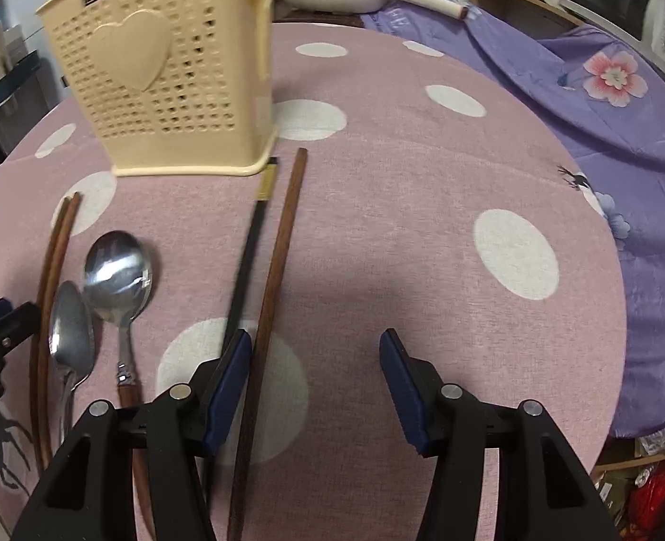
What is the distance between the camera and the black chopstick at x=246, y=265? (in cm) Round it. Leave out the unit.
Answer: 14
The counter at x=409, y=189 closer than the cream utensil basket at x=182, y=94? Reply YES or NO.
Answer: NO.
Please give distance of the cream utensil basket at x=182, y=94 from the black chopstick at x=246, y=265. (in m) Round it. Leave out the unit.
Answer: 0.10
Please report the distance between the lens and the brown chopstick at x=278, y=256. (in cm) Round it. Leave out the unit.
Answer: 15
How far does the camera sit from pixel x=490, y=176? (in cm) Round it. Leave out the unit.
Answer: 20
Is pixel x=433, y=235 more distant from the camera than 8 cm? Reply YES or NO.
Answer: YES.
